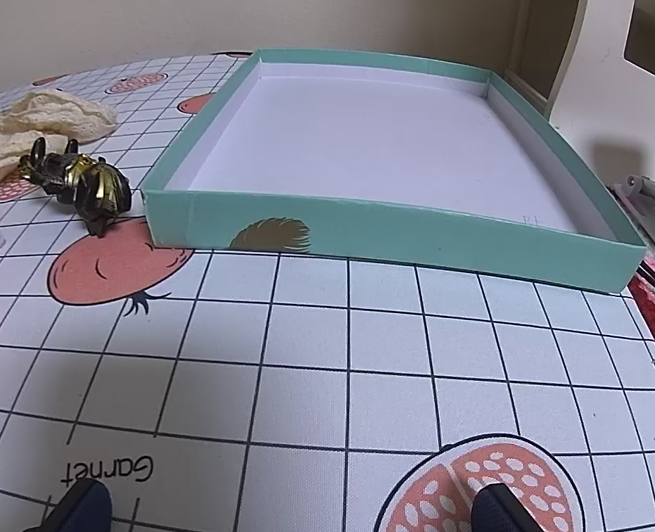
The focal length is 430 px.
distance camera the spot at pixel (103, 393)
Around 125mm
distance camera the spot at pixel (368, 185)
Around 232mm
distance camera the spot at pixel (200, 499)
Around 102mm
